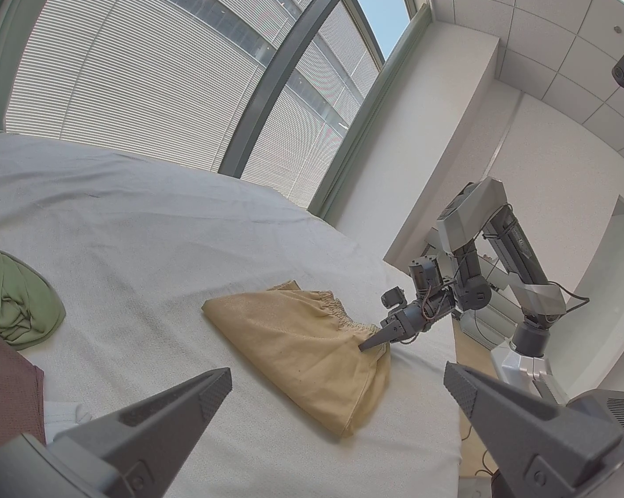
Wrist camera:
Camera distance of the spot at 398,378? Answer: 14.2 inches.
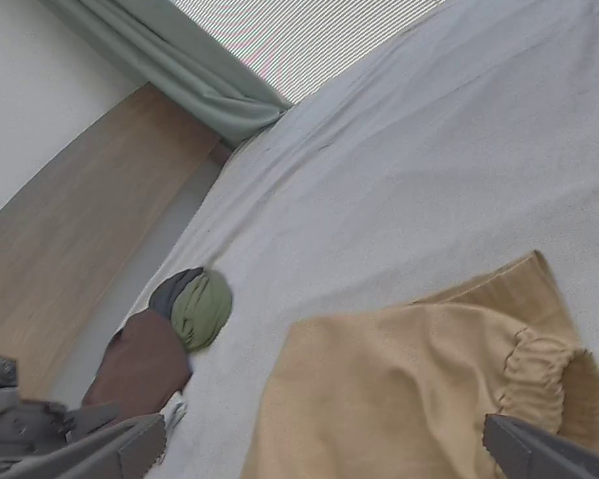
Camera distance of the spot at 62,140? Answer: 39.7 inches.
